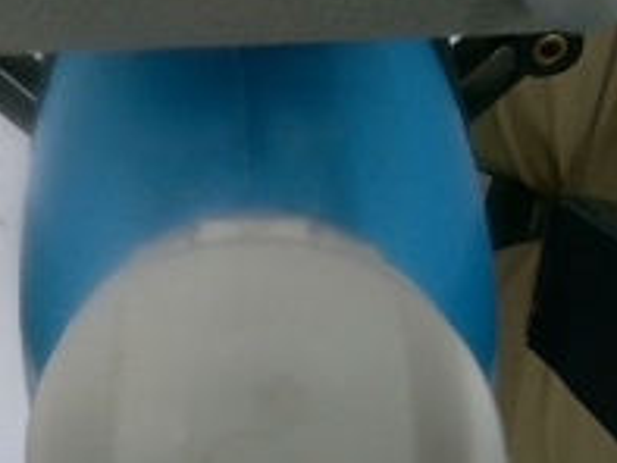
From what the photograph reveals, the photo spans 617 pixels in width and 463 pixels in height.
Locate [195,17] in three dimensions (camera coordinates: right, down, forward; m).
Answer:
(-0.006, -0.012, 0.036)

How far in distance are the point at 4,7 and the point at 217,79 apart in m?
0.02

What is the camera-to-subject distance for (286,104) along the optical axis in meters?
0.05

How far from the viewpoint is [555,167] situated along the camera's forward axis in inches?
18.10

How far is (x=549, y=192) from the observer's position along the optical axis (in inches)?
19.09

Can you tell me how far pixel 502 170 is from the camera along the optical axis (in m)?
0.47

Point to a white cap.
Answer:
(267,401)

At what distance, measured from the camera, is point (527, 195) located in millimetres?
511

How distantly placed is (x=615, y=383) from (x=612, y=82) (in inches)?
14.36

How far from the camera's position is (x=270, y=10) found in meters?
0.04

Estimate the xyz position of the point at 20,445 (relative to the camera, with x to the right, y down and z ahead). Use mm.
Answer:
(-133, 100, 305)

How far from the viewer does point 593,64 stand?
0.42 m

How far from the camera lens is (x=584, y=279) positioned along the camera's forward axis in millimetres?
101
